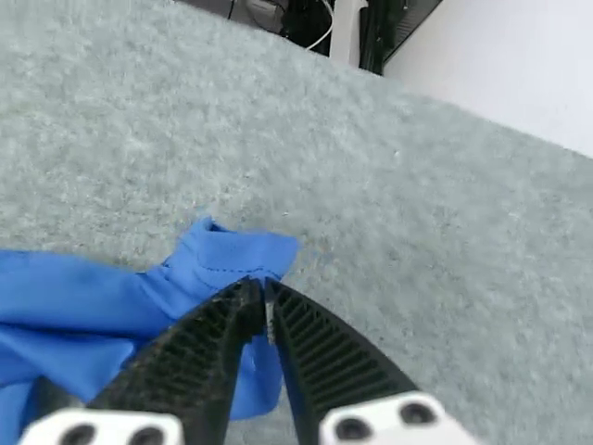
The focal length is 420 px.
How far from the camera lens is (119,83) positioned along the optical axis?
262 mm

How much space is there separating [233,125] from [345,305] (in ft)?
0.44

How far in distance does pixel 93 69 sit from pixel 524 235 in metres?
0.32

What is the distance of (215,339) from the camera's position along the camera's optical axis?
10.6 cm

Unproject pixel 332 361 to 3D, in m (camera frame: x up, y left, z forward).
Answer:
(-0.033, -0.010, 0.098)

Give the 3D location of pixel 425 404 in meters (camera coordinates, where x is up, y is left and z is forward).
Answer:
(-0.036, -0.026, 0.081)

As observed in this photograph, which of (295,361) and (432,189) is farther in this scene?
(432,189)

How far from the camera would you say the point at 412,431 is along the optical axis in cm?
7.5

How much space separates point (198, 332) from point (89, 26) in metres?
0.24

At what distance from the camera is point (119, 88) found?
10.30 inches

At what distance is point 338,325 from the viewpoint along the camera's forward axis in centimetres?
11.1

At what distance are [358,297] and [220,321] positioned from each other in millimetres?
169

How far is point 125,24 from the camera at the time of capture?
27.1 centimetres

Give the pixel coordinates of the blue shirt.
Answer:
[223, 255]

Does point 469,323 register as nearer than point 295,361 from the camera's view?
No

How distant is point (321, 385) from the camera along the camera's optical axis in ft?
0.29

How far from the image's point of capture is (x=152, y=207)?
247mm
